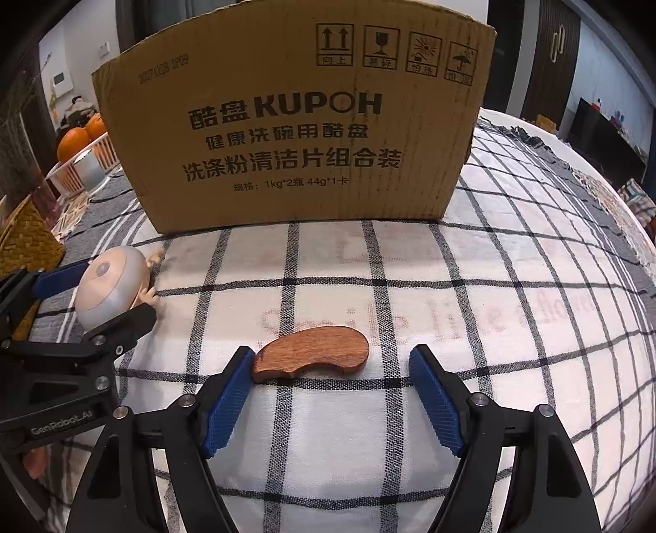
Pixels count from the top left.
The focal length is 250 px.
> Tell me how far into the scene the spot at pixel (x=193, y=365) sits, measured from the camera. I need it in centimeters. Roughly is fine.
12 cm.
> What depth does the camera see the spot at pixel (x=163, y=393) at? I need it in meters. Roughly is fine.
0.10 m.
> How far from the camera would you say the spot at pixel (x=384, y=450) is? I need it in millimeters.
94 mm.
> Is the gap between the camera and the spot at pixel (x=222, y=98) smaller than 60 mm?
No.
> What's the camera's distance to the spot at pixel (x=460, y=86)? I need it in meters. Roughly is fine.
0.09 m.
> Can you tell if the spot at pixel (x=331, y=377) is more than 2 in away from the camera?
Yes.
